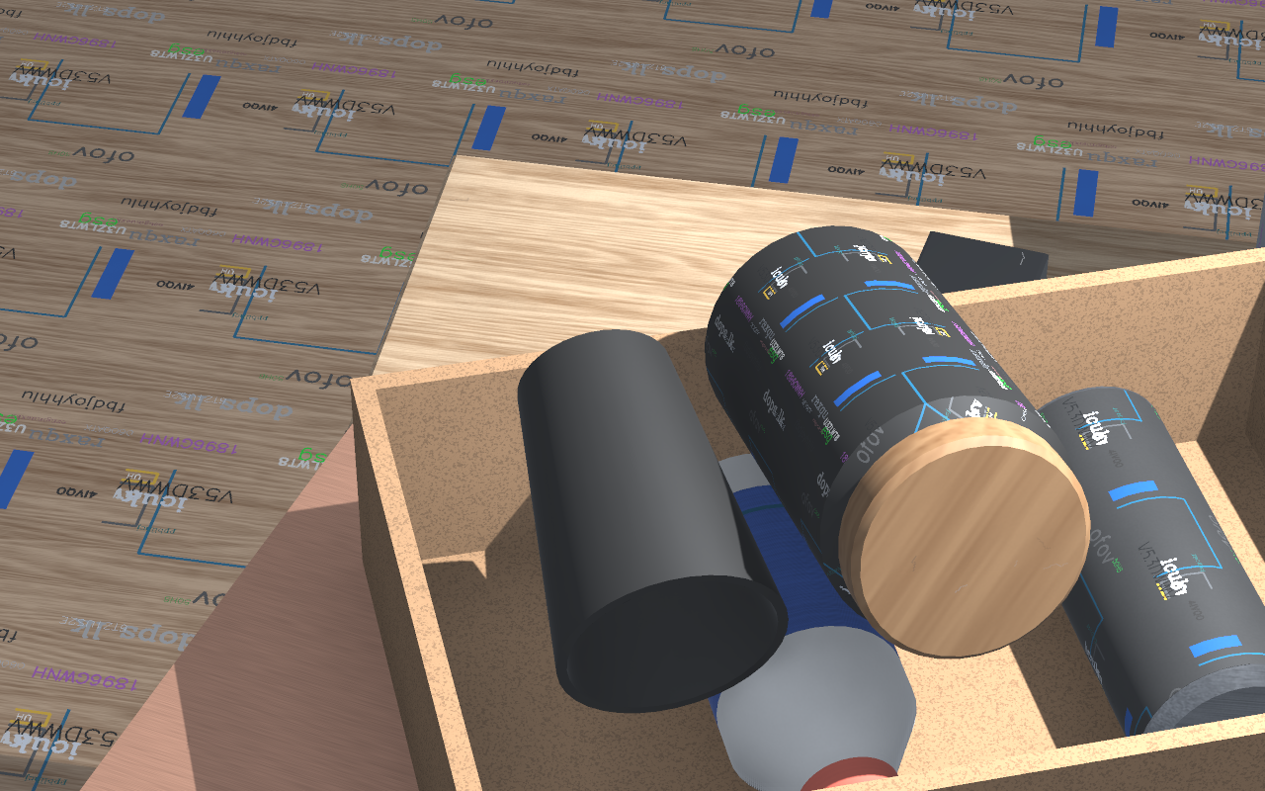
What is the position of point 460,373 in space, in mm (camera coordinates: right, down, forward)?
(-52, -7, 967)

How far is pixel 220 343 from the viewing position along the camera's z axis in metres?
2.16

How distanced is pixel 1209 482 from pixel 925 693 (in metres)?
0.14

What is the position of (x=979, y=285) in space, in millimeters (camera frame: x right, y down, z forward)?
(115, -36, 1061)

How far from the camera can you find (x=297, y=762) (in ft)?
3.10

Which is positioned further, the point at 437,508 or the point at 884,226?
the point at 884,226

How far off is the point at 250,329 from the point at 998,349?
4.006 feet

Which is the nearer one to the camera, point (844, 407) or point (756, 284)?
point (844, 407)

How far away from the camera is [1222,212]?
227.7 centimetres

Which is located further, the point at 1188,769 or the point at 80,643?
the point at 80,643

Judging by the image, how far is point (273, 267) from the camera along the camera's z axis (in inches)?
87.55

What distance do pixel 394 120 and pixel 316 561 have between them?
1.37 meters

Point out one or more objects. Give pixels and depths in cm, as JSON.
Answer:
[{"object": "jar", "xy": [896, 443], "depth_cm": 84.1}, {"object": "can", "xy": [1155, 573], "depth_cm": 93.0}]

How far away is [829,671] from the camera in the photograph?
2.938 feet

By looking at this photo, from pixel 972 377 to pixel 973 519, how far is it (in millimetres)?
42

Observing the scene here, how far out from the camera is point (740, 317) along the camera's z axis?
3.056 ft

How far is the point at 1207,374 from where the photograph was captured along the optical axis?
1037mm

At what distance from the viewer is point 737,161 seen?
7.617 ft
